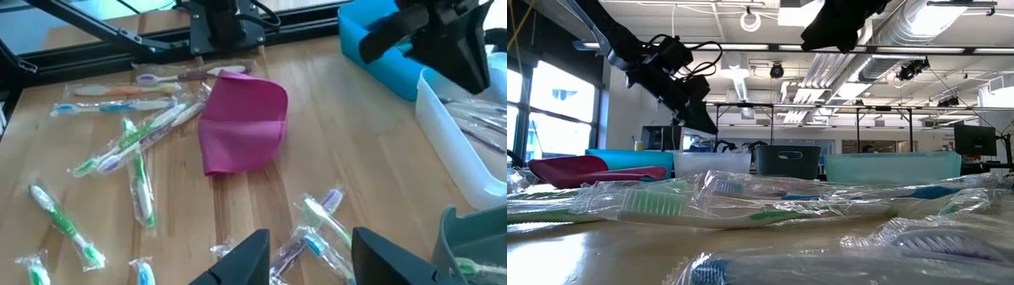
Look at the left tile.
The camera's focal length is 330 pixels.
(1) how wide the magenta pouch at [243, 121] is (inches)? Number only.
Solution: 4.7
